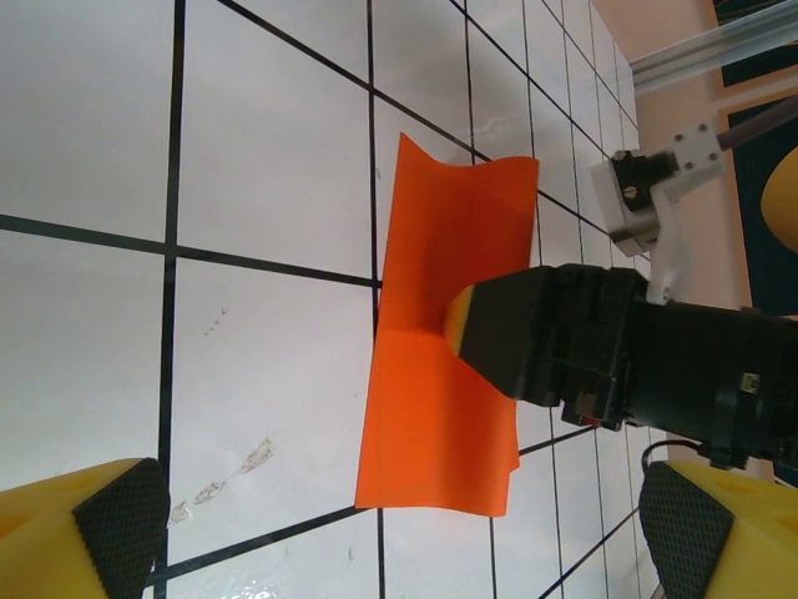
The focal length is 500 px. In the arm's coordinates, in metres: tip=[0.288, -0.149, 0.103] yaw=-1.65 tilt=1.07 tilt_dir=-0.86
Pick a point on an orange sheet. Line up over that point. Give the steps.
Orange sheet: at (439, 431)
Spot straight below the gripper: (162, 453)
Gap right in the picture ≈ 0.144 m
Gap up in the picture ≈ 0.001 m
Picture right, in the arm's axes = (cos(yaw), sin(yaw)) = (cos(-1.65), sin(-1.65)) = (-0.079, -0.997)
Picture up, in the arm's axes = (-sin(yaw), cos(yaw)) = (0.997, -0.079)
Move = gap right × picture right + gap up × picture up = 0.144 × (-0.079, -0.997) + 0.001 × (0.997, -0.079) = (-0.010, -0.144) m
Goal = tip + move = (0.288, -0.149) + (-0.010, -0.144) = (0.278, -0.293) m
Distance to move = √((-0.010)² + (-0.144)²) = 0.144 m
Lined up before moving (within 0.02 m)? 0.144 ≥ 0.02, so no
